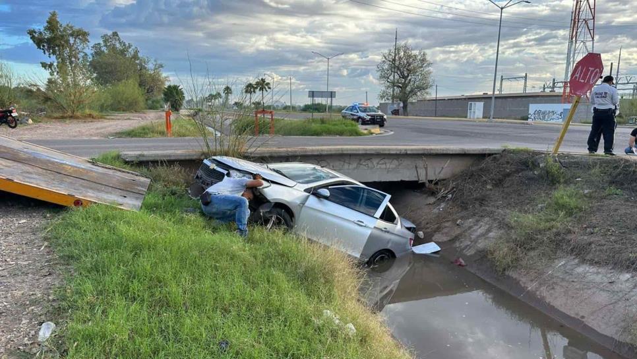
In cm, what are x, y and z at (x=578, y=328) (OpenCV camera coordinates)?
(380, 217, 608)

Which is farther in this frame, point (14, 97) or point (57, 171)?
point (14, 97)

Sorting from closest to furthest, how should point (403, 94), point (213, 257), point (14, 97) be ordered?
point (213, 257)
point (14, 97)
point (403, 94)

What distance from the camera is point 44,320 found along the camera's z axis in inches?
127

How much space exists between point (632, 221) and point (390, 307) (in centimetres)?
462

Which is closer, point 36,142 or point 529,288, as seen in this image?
point 529,288

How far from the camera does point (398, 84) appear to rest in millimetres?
63656

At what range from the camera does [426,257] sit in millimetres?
9180

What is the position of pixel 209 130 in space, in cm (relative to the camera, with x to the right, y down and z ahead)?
(-271, -122, 1030)

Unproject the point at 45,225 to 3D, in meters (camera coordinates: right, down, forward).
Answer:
(-3.51, 0.59, 5.34)

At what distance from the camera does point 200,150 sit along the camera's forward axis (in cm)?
1045

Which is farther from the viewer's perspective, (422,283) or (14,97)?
(14,97)

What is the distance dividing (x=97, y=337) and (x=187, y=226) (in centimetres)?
296

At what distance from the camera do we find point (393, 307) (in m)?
6.75

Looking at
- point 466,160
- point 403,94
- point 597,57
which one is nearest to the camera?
point 597,57

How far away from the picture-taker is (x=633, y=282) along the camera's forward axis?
609cm

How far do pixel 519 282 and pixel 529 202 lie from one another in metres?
2.75

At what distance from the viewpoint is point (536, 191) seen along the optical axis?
32.4 feet

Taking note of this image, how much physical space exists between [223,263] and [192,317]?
112 cm

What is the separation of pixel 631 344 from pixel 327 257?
4089 millimetres

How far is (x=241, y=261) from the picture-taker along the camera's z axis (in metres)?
4.80

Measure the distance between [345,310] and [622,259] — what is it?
16.3 feet

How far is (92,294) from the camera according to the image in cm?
355
